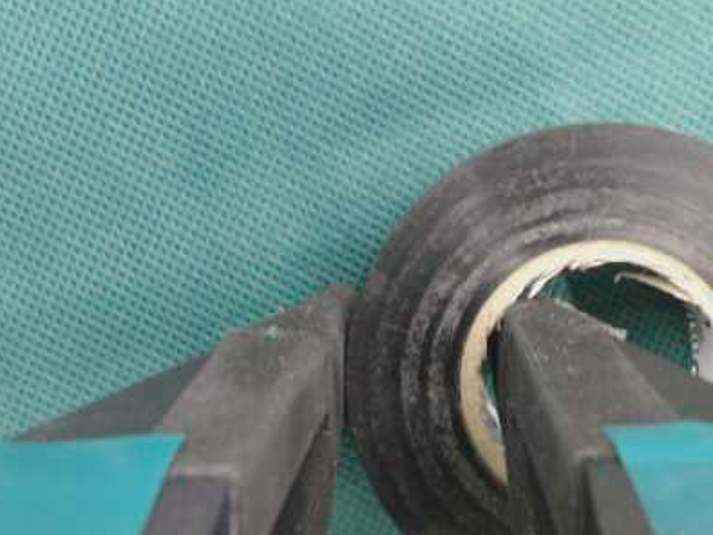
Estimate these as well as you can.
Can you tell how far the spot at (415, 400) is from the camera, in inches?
5.7 inches

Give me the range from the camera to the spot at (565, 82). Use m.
0.164 meters

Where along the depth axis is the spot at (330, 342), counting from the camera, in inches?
5.4 inches

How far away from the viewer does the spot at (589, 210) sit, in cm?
14.1 centimeters

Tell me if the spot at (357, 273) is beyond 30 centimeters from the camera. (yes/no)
no

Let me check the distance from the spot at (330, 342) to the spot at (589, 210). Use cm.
3.6 centimeters

